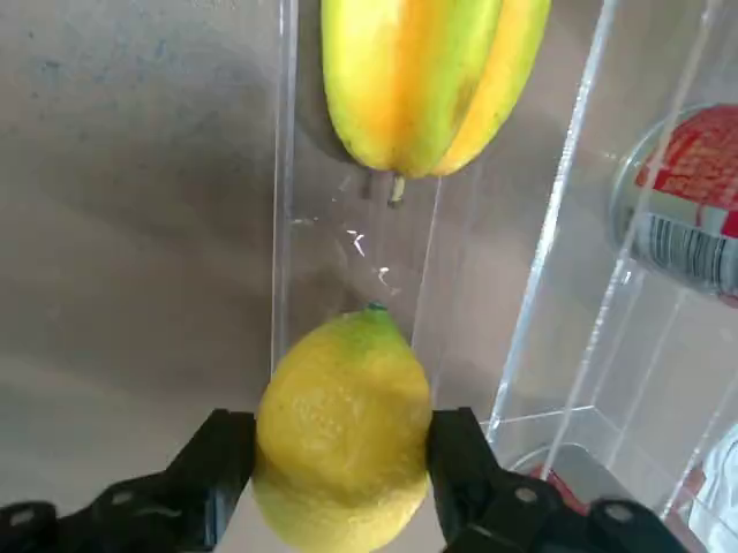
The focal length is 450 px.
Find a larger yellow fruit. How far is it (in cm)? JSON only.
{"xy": [426, 75], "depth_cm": 12.2}
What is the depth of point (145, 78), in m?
0.152
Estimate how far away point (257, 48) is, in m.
0.159
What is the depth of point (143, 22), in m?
0.146
